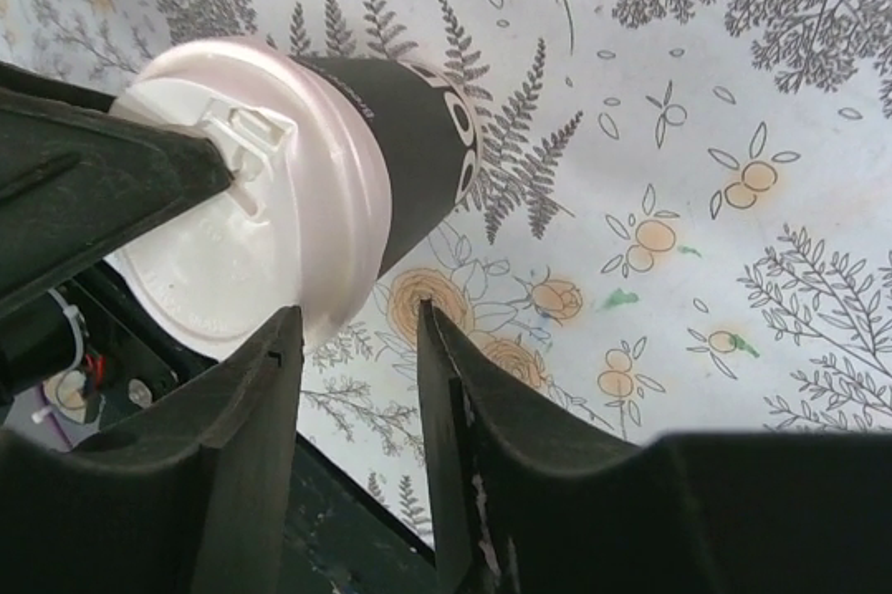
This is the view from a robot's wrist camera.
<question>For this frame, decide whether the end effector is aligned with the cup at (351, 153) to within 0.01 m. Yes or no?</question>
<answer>No</answer>
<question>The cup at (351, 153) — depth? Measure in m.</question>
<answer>0.148 m</answer>
